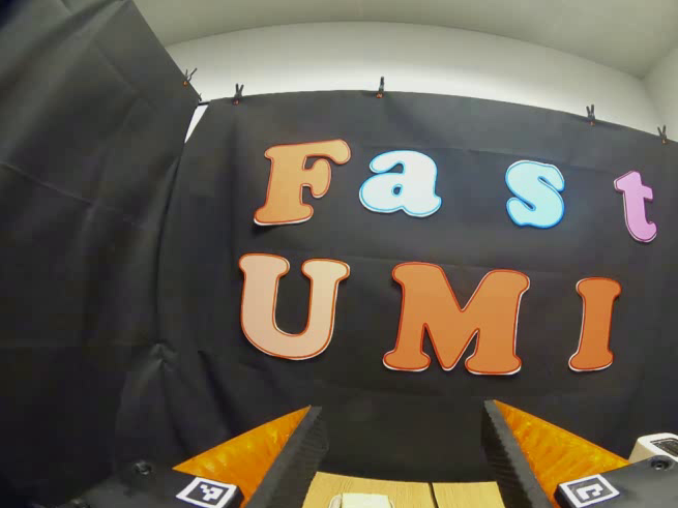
Which is nearer to us in this shot, pixel (357, 85) or pixel (508, 40)?
pixel (357, 85)
How far back from the lens is pixel (369, 146), in m?
1.02 m
Not the pixel distance, the real one: how far is pixel (508, 40) from pixel (369, 146), in m?
1.58 m
What's the depth of pixel (346, 38) in this frame, in m?
1.60 m
Is pixel (335, 166) further away from the camera than pixel (431, 9)? (yes/no)
no
What's the range from the camera to pixel (269, 277), in m?
0.94 m
